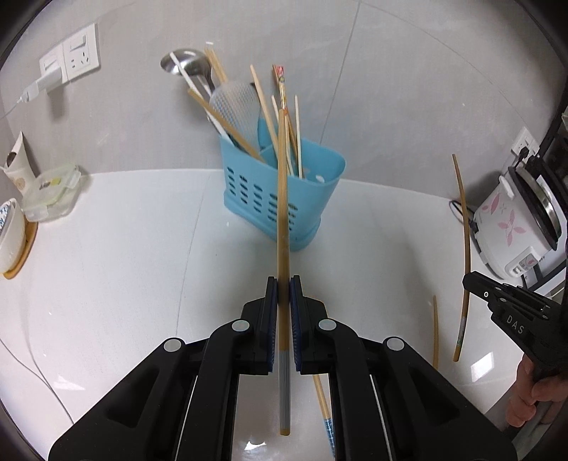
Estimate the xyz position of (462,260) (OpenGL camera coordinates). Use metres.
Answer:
(0.404, -0.061, -0.363)

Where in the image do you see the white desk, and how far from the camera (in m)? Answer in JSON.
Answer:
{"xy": [124, 248], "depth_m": 0.281}

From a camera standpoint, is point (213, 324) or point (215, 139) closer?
point (213, 324)

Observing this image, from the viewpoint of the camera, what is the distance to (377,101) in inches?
11.12

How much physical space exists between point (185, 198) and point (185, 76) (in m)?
0.220

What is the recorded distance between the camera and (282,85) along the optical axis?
240mm

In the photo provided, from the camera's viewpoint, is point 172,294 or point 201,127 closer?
point 172,294

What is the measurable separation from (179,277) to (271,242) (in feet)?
0.470

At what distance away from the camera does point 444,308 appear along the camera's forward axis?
0.294m

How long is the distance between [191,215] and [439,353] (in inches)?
18.51

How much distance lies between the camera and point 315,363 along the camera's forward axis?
0.066 meters

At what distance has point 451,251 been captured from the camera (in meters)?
0.371

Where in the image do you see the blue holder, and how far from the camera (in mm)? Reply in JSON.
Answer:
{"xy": [259, 180], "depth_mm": 256}

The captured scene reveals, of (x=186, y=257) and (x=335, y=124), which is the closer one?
(x=186, y=257)

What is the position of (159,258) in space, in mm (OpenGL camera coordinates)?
(-178, -37, -284)

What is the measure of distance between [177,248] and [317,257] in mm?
210

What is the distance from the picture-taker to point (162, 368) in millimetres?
52

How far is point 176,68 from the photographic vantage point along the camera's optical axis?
0.164 m

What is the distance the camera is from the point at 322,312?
0.090m
